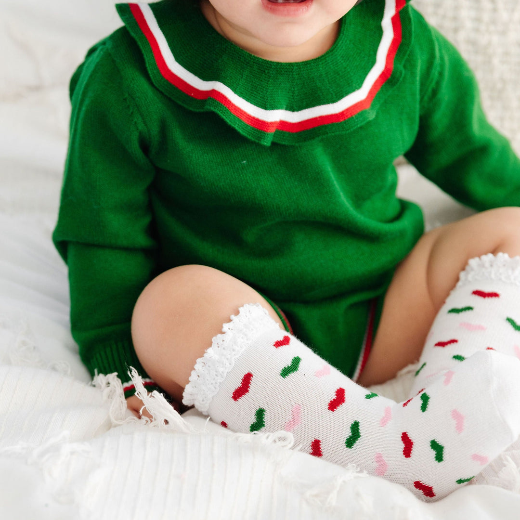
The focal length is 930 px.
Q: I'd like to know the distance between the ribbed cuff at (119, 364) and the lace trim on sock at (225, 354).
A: About 0.104m apart.
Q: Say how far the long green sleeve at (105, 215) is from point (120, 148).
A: Around 0.047m, point to point.
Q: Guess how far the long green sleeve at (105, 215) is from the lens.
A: Roughly 0.625m.
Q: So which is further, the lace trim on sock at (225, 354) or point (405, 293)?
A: Point (405, 293), by depth.
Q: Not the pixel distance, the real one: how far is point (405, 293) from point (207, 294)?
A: That's roughly 0.163m.
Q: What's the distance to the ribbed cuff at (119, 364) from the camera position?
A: The camera is 0.623m from the ribbed cuff at (119, 364).
